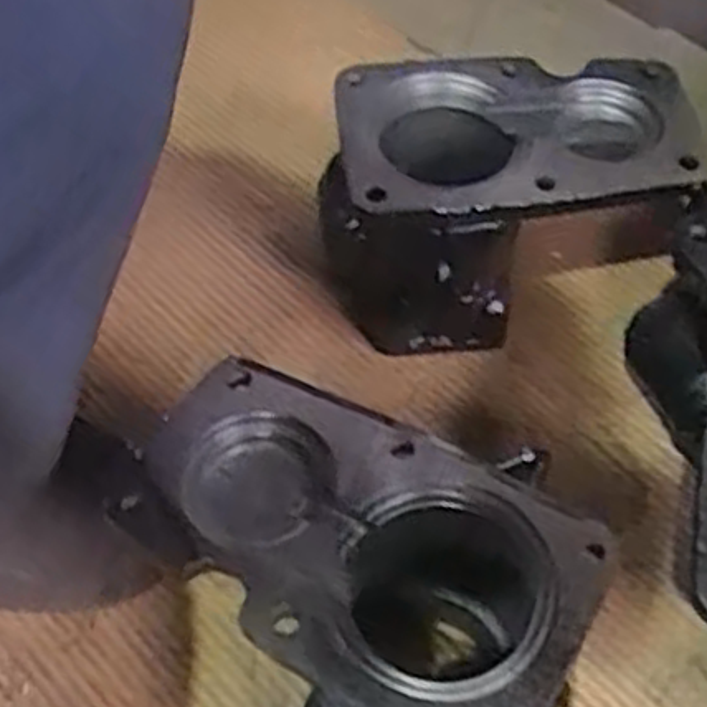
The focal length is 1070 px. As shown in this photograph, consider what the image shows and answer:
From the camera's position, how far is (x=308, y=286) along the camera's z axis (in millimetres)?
646

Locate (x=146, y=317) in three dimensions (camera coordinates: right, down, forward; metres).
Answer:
(-0.124, -0.021, 0.641)

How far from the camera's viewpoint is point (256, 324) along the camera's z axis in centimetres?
63.3

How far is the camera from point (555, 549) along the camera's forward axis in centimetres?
42.0

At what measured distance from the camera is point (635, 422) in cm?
60.0

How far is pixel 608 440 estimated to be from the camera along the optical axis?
594mm

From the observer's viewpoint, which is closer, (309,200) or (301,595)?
(301,595)

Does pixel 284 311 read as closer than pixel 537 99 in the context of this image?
No

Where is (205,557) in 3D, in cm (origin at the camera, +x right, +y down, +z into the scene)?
(-5.7, 7.9, 41.6)

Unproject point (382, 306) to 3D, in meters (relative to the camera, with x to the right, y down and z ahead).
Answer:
(0.017, -0.027, 0.622)

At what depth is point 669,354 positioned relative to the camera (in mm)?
544

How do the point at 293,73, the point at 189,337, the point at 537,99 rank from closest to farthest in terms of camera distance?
the point at 537,99
the point at 189,337
the point at 293,73

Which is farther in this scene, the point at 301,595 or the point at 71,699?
the point at 71,699

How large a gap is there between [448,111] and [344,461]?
22.0 centimetres

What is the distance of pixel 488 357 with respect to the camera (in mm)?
625

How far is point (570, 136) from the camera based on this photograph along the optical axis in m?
0.56

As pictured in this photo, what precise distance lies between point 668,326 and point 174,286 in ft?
0.96

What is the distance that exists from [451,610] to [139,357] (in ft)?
0.78

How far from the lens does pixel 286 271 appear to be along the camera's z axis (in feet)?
2.14

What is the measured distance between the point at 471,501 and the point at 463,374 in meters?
0.20

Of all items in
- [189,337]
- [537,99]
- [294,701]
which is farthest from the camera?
[189,337]

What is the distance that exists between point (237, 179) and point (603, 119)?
0.25 m

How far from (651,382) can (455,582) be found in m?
0.16
